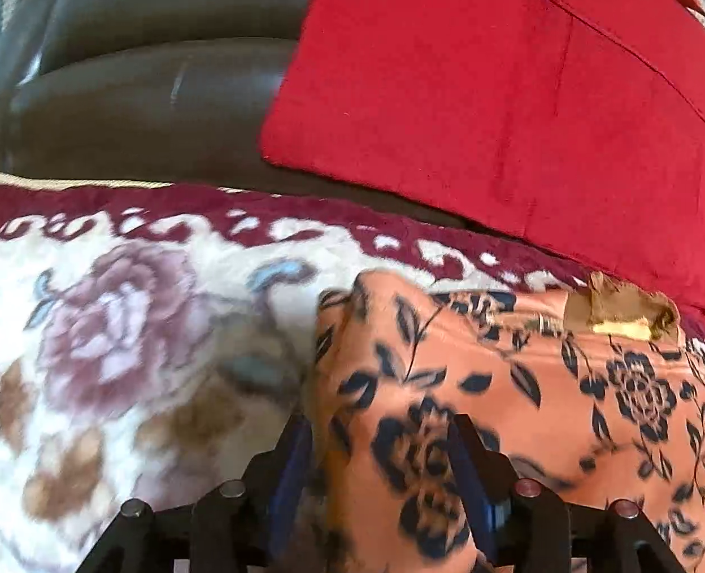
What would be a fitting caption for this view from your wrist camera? A black two-fingered gripper reaches toward a piece of patterned orange fabric.
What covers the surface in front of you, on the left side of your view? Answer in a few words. A white and maroon floral blanket
Is the separation between pixel [577, 473] and the camera under 30cm? yes
Which one is farther, camera-wise: the red cushion at pixel [519, 86] or the floral blanket at pixel [96, 341]? the red cushion
Compute the norm of the vector from the floral blanket at pixel [96, 341] to pixel [561, 166]. Answer in cm. about 42.7cm
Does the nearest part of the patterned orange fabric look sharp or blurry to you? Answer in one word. Blurry
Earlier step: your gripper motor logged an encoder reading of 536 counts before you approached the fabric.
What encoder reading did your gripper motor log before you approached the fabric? Your gripper motor logged an encoder reading of 536 counts.
